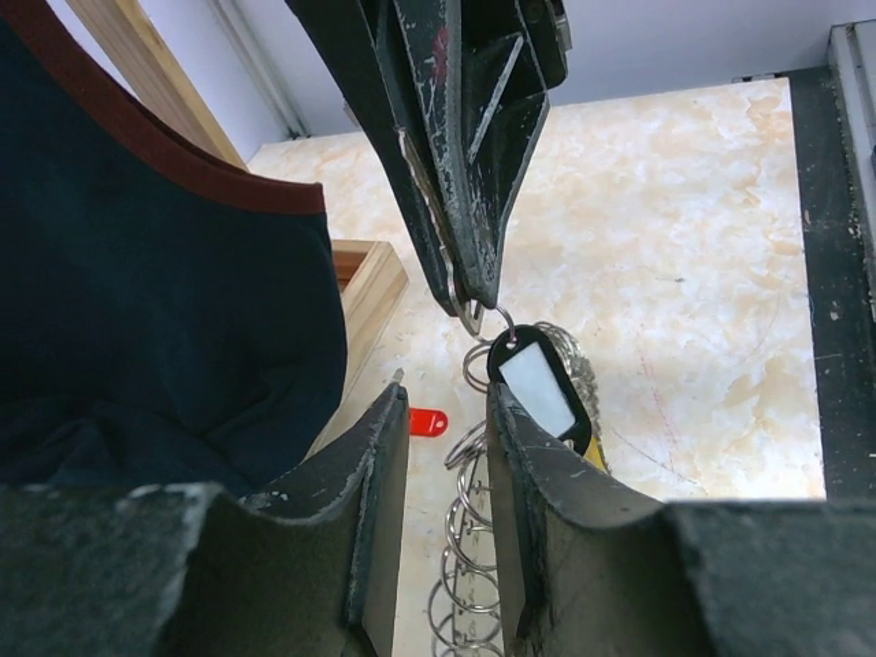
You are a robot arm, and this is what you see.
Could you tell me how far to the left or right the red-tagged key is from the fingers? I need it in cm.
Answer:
left 1.5
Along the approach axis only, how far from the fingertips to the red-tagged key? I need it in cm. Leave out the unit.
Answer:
12.7
